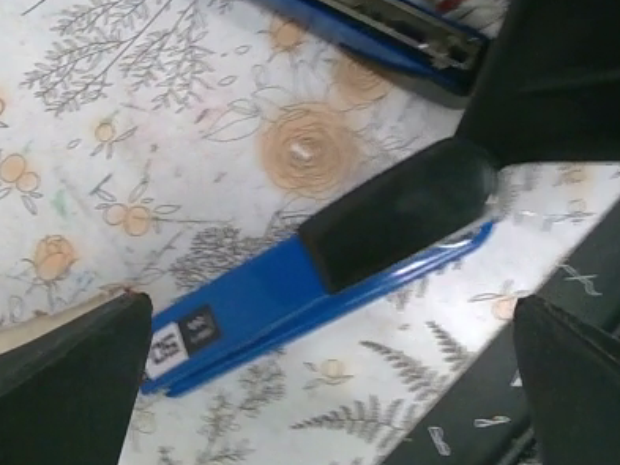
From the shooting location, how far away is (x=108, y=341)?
0.415ft

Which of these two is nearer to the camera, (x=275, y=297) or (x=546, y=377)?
(x=546, y=377)

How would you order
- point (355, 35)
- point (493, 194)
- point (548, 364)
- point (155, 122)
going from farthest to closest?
point (155, 122)
point (355, 35)
point (493, 194)
point (548, 364)

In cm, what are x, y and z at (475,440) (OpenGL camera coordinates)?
(6.7, -8.4, -24.3)

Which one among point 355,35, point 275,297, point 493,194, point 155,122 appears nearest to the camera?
point 493,194

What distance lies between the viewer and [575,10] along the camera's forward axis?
15.2cm

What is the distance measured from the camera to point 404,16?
236mm

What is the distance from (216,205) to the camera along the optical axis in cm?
26.0

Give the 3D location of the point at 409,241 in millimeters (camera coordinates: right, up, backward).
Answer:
(30, -3, -183)

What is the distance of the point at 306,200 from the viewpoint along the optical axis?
25.7cm

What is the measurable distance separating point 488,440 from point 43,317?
7.43 inches

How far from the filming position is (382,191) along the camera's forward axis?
0.185 metres

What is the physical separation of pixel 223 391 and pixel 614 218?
0.591 ft

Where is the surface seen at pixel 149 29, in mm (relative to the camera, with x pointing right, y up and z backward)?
(-71, 90, -274)

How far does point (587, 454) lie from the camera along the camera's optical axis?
10.5cm

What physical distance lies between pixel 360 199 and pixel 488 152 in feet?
0.137

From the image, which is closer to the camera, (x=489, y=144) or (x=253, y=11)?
(x=489, y=144)

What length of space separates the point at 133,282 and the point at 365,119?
0.390 feet

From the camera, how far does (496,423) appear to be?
245mm

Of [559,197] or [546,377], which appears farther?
[559,197]

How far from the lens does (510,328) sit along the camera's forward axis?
0.805 ft

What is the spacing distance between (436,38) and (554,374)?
0.153 meters

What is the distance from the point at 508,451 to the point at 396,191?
0.128m
